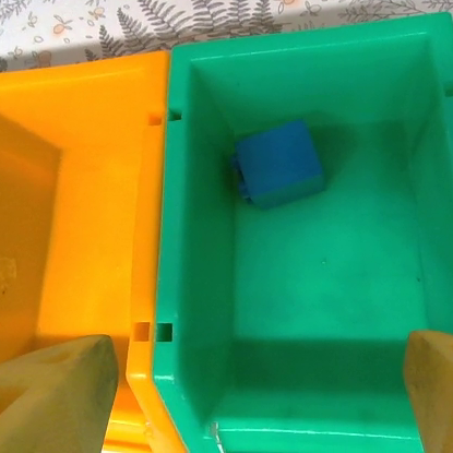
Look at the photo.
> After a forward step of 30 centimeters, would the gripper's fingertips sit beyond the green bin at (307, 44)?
yep
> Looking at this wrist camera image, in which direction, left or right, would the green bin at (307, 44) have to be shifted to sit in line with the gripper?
left
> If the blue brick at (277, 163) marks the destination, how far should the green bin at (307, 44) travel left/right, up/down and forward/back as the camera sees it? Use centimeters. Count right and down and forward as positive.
[-1.1, 4.8, 3.5]
